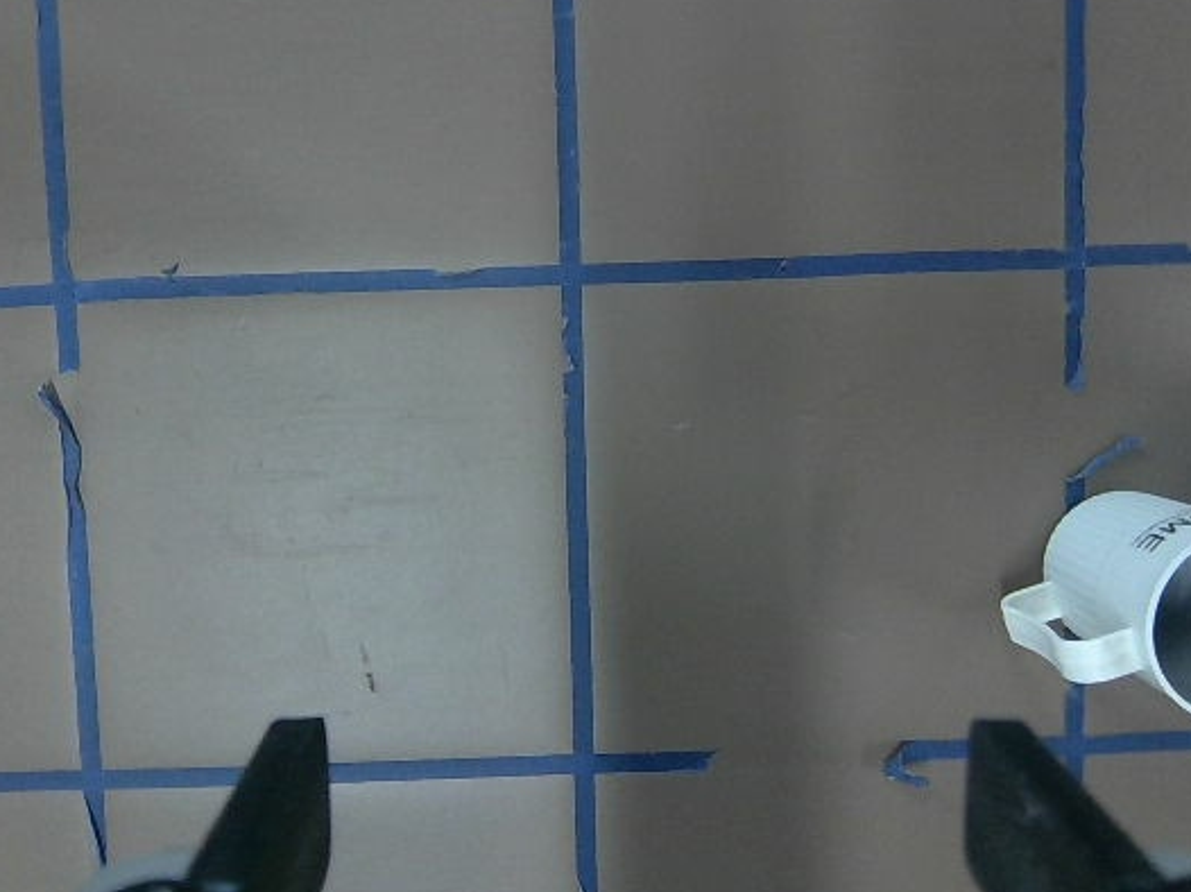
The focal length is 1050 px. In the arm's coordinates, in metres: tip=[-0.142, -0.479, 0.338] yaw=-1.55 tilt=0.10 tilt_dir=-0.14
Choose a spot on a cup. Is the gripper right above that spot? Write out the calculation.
Cup: pixel (1187, 603)
Spot straight below the gripper: (579, 478)
Error right in the picture ≈ 0.290 m
Error up in the picture ≈ -0.065 m
Picture right, in the arm's axes = (cos(yaw), sin(yaw)) = (cos(-1.55), sin(-1.55)) = (0.021, -1.000)
Picture up, in the arm's axes = (-sin(yaw), cos(yaw)) = (1.000, 0.021)
Move = error right × picture right + error up × picture up = 0.290 × (0.021, -1.000) + (-0.065) × (1.000, 0.021) = (-0.059, -0.291) m
Target = tip + move = (-0.142, -0.479) + (-0.059, -0.291) = (-0.201, -0.770) m
Distance to move = √((-0.059)² + (-0.291)²) = 0.297 m
Lined up (within 0.02 m)? 0.297 ≥ 0.02, so no
